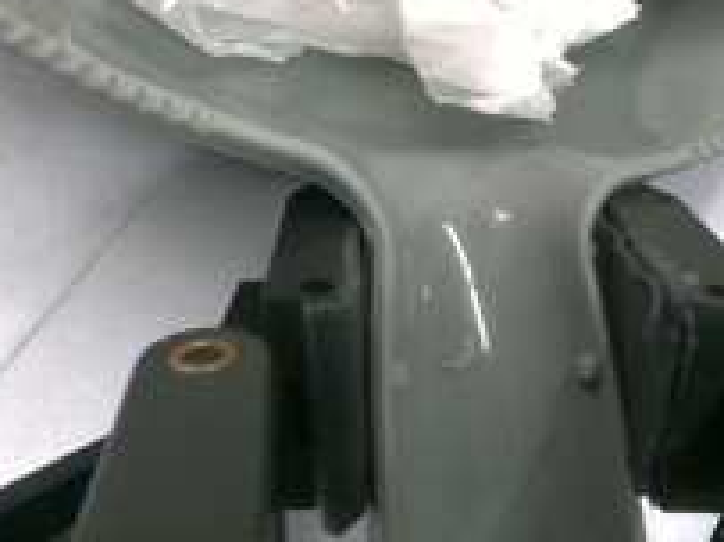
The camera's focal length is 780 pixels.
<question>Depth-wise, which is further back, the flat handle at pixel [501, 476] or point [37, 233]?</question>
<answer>point [37, 233]</answer>
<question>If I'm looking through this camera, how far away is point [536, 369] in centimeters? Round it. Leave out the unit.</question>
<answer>9</answer>
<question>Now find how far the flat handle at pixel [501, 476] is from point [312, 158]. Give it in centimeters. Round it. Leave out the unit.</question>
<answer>4</answer>
